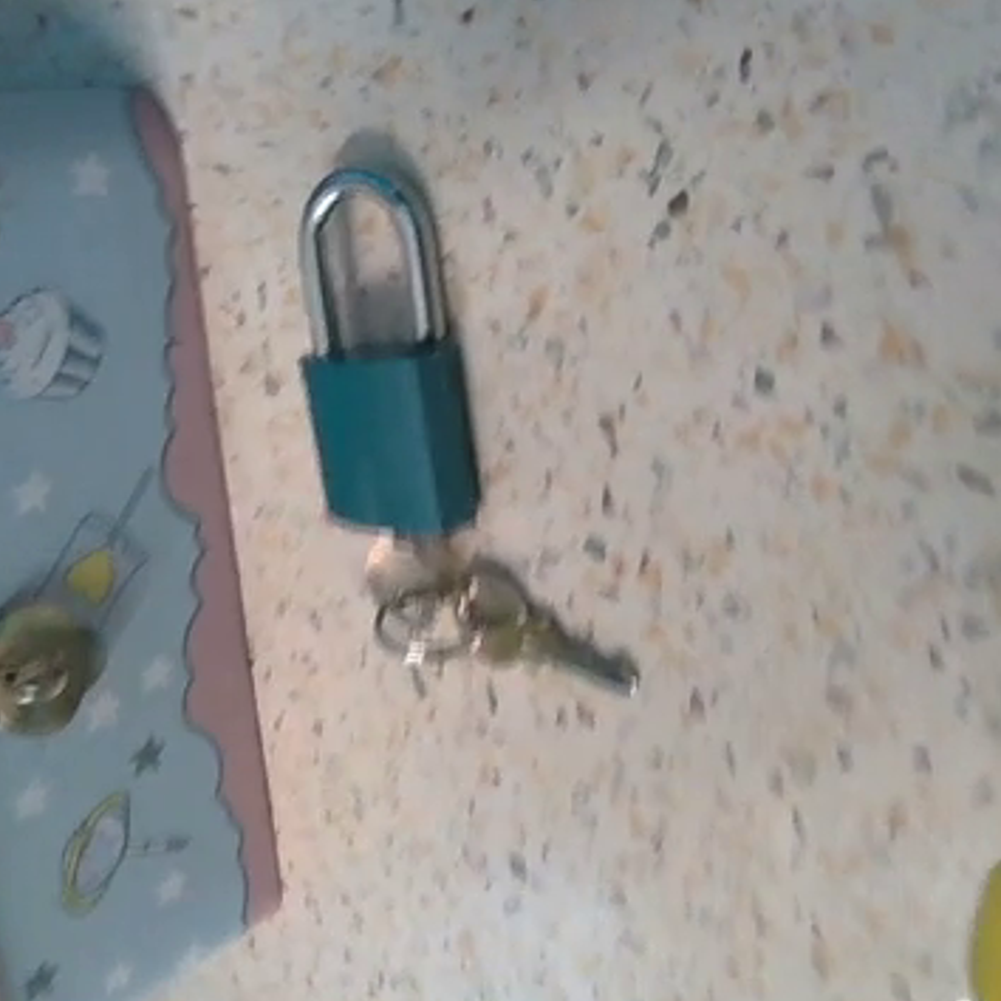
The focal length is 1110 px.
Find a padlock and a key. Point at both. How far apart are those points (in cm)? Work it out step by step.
Padlock: pixel (388, 402), depth ≈ 14.3 cm
Key: pixel (507, 623), depth ≈ 15.2 cm
Difference in the image plane ≈ 3.3 cm
Depth difference = 15.2 - 14.3 = 0.9 cm
Distance = sqrt(difference in the image plane^2 + depth difference^2) = sqrt(3.3^2 + 0.9^2) = 3.4 cm
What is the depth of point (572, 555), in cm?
14.1
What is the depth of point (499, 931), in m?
0.178
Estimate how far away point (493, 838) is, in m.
0.172
